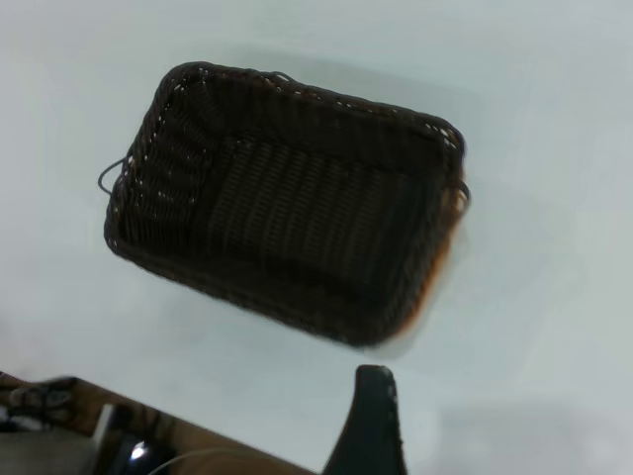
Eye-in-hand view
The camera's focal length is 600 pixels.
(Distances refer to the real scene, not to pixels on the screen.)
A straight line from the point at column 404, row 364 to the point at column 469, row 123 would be 26.0 cm long.
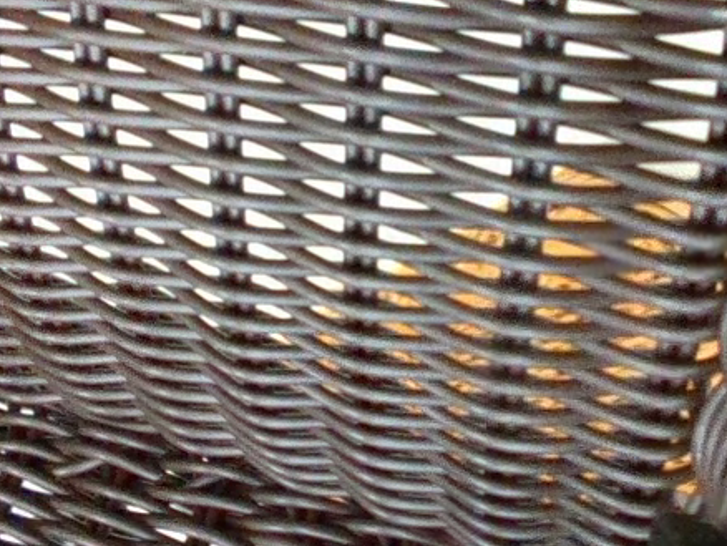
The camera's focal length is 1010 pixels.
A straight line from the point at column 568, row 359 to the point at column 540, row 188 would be 3.7 cm long.
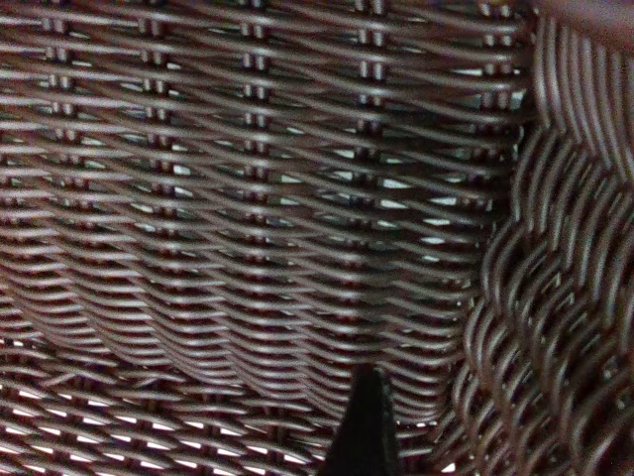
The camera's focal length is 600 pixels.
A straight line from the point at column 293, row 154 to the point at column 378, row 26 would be 4.1 cm long.
